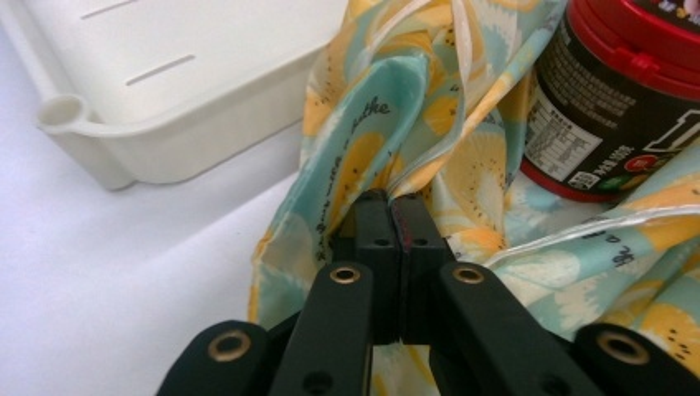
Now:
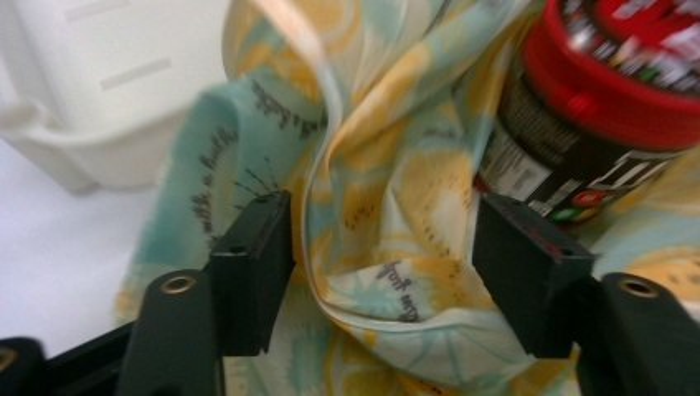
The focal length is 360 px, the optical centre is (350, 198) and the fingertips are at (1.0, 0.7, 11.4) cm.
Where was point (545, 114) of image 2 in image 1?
[597, 80]
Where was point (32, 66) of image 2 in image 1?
[52, 67]
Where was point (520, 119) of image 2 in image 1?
[568, 88]
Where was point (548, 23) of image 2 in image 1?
out of view
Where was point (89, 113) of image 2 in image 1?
[116, 110]
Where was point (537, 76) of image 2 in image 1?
[594, 39]
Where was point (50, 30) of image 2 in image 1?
[65, 29]
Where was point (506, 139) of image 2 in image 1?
[551, 110]
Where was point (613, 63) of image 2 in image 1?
[682, 13]
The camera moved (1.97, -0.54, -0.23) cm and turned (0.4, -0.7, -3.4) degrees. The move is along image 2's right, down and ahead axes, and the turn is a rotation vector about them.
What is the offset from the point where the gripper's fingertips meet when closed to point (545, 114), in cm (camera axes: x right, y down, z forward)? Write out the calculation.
Same point in image 1: (597, 80)
Lens distortion: small
Corrected for the turn = (597, 80) rotated by (-0.4, 0.7, 3.4) degrees = (610, 97)
Shift in x = 610 − 545 = 65 px
Pixels from centre = 610 − 350 = 260 px
Depth = (focal length × move right − pixels from centre × move ahead) ÷ shift = (360 × 1.97 − 260 × (-0.23)) ÷ 65 = (709.2 − (-59.8)) ÷ 65 = 769 ÷ 65 = 11.8 cm
Right of the camera = (x − centre x) × depth ÷ focal length = (545 − 350) × 11.8 ÷ 360 = 6.4 cm
Down from the camera = (y − centre y) × depth ÷ focal length = (114 − 198) × 11.8 ÷ 360 = -2.8 cm
Offset = (right, down, depth) − fingertips = (6.4, -2.8, 11.8) − (1.0, 0.7, 11.4) = (5.4, -3.5, 0.4) cm
Would closing now pinch that exact spot? no
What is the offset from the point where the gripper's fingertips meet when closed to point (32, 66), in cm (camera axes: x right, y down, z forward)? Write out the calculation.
Same point in image 1: (52, 67)
Lens distortion: small
Corrected for the turn = (52, 67) rotated by (-0.4, 0.7, 3.4) degrees = (68, 54)
Shift in x = 68 − 32 = 36 px
Pixels from centre = 68 − 350 = -282 px
Depth = (focal length × move right − pixels from centre × move ahead) ÷ shift = (360 × 1.97 − (-282) × (-0.23)) ÷ 36 = (709.2 − 64.86) ÷ 36 = 644.34 ÷ 36 = 17.9 cm
Right of the camera ≈ -16.0 cm
Down from the camera ≈ -6.6 cm
Offset = (right, down, depth) − fingertips = (-16.0, -6.6, 17.9) − (1.0, 0.7, 11.4) = (-17.0, -7.3, 6.5) cm
Would closing now pinch that exact spot? no
